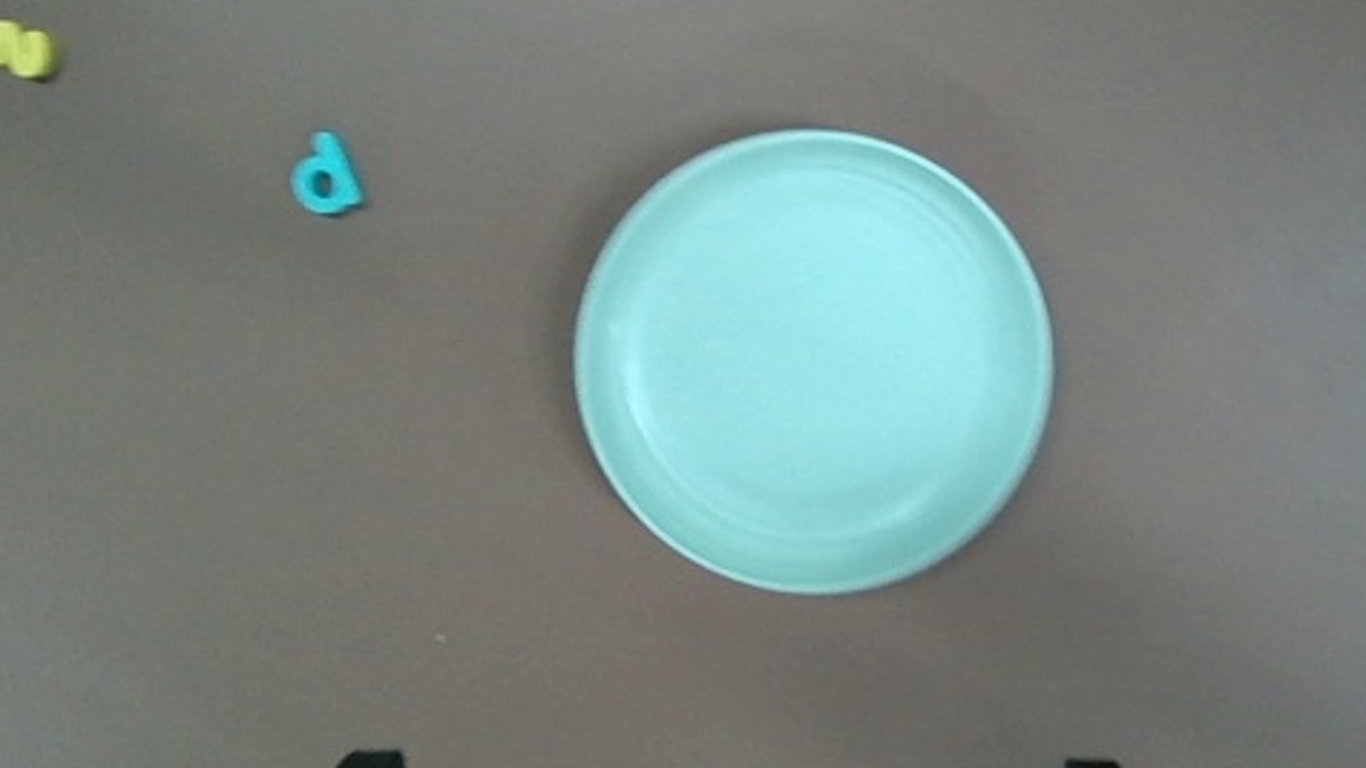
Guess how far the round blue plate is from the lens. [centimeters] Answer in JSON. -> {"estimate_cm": 49}
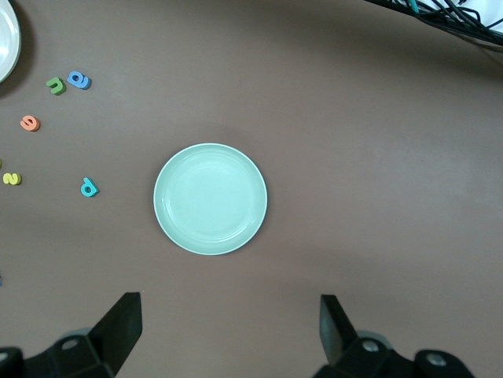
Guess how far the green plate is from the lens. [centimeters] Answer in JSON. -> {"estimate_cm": 55}
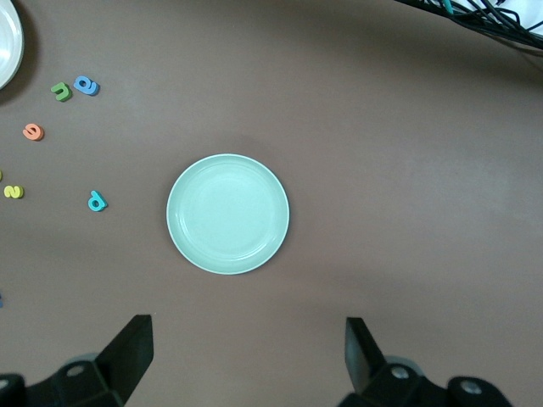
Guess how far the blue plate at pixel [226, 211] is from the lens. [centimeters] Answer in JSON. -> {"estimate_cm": 55}
